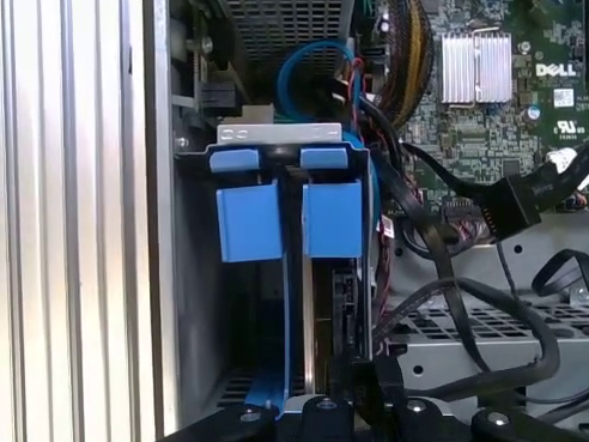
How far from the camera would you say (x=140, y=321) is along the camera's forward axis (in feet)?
1.086

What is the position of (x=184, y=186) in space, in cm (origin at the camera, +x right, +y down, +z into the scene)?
(-3.9, -1.2, 17.3)

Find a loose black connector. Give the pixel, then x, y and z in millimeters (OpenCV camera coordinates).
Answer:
(524, 201), at (58, -5, 115)

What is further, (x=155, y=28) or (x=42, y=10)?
(x=42, y=10)

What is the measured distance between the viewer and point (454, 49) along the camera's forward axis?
29.0cm

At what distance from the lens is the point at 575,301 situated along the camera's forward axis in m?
0.305

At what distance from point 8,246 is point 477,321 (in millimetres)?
309

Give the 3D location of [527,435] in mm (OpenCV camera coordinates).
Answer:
(47, 43, 92)

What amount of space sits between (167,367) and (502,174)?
0.776ft

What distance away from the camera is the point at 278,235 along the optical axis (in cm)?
16.8

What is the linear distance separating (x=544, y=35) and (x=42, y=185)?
347 millimetres

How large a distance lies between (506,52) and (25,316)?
36.3 centimetres

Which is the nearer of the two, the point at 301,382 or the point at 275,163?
the point at 275,163

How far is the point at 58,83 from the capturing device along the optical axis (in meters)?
0.332

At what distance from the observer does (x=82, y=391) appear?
332 mm

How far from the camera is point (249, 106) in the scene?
22.1cm

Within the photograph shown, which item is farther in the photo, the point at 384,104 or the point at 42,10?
the point at 42,10

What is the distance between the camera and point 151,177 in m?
0.159
